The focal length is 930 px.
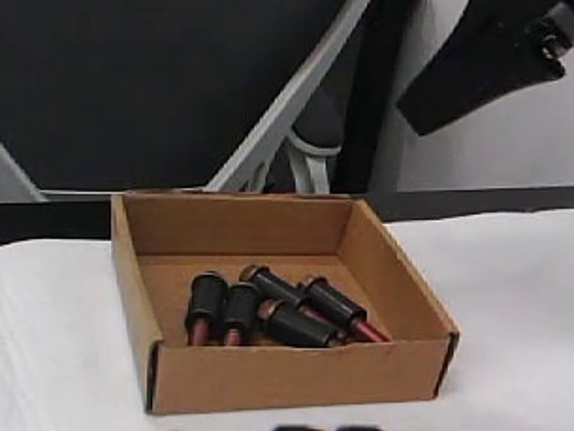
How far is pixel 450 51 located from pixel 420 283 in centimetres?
12.5

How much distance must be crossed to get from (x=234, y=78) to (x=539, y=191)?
28.5 cm

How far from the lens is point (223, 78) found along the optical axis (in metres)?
0.827

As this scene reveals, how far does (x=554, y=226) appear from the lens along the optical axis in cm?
68.1

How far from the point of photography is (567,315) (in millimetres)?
564

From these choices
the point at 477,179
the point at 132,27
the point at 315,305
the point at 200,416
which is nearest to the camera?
the point at 200,416

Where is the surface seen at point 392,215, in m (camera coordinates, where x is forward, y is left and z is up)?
(0.658, -0.075, 0.000)

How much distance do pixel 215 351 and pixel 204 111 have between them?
456mm

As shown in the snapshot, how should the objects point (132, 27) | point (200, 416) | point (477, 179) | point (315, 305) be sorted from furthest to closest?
point (477, 179), point (132, 27), point (315, 305), point (200, 416)

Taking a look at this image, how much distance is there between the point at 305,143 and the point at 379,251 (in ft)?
1.913

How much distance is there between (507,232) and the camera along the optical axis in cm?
65.9

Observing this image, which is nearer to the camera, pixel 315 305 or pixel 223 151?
pixel 315 305

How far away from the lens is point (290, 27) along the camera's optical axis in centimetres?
82.5

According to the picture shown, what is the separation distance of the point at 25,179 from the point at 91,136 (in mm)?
67

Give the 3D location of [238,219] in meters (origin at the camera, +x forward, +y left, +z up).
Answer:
(0.559, 0.029, -0.002)

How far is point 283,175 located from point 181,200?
565 mm

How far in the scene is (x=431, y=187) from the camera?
1.591 metres

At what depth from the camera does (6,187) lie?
2.635 ft

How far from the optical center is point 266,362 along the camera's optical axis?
1.386 feet

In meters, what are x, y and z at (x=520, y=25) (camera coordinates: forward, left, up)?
(0.411, -0.103, 0.084)

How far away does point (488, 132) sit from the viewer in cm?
143.0

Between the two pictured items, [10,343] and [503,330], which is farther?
[503,330]

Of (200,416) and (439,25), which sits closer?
(200,416)
